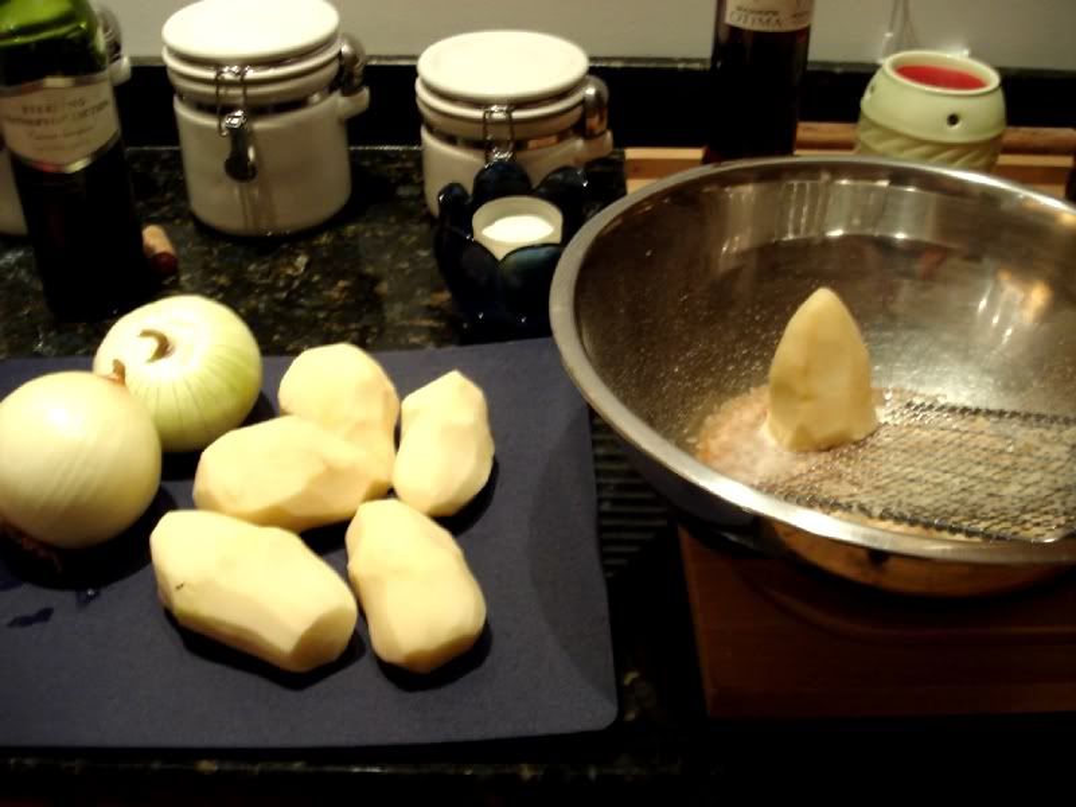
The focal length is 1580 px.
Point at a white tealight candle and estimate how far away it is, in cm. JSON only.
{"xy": [517, 223], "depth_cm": 95.7}
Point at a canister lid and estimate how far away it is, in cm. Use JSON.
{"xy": [502, 66], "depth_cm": 101.2}
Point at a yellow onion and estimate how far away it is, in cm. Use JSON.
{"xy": [186, 367], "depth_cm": 83.7}
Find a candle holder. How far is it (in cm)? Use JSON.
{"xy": [515, 240], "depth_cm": 94.2}
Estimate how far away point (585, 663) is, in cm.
74.5
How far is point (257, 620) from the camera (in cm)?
72.9
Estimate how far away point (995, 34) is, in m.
1.109
